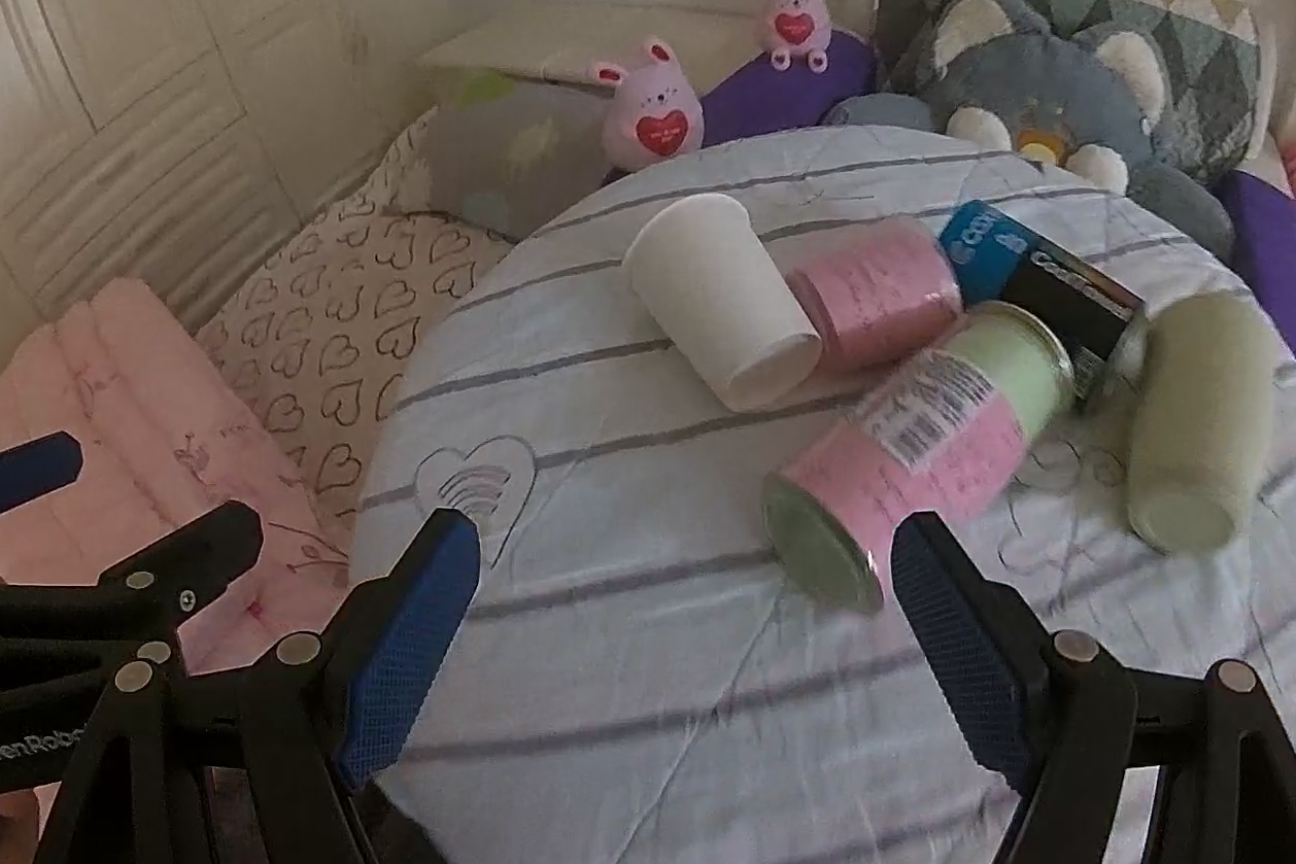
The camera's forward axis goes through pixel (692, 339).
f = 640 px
Question: Assuming the axes x right, y forward, z up, what is the location of the white cup in centimetres relative to the camera?
Answer: (0.6, 28.6, 4.1)

